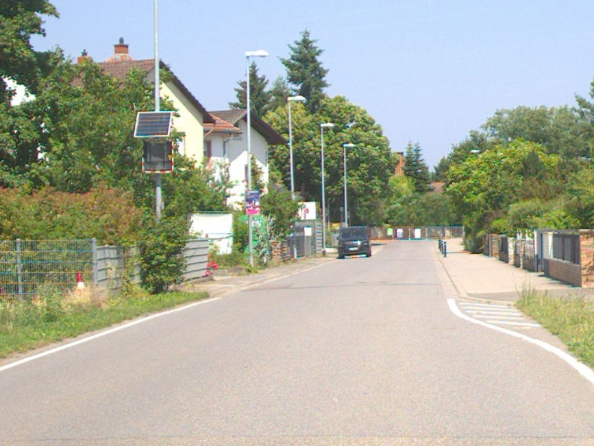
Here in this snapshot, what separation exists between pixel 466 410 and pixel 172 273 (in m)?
33.6

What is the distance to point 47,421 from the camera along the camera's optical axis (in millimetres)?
18353

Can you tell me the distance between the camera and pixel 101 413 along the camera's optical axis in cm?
1868

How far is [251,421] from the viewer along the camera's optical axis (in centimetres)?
1755

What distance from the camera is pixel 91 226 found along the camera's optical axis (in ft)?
151

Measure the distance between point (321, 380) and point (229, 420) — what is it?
4.30 m

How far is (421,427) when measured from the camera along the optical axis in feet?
55.9

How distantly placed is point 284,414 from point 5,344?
11.7 metres

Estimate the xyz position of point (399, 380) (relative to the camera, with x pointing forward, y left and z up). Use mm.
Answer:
(21921, -958, -1460)

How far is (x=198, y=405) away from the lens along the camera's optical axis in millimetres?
19280

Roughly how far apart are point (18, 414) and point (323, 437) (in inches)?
148

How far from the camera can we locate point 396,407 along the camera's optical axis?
740 inches

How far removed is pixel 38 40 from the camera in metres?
56.4

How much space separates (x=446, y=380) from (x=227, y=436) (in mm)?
5849

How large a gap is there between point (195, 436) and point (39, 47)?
133ft

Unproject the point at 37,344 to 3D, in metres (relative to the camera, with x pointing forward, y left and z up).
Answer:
(29.65, 3.25, -1.52)

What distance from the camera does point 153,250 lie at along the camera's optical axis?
49307 millimetres

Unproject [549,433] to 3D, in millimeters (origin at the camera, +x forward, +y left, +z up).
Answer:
(16471, -1781, -1475)
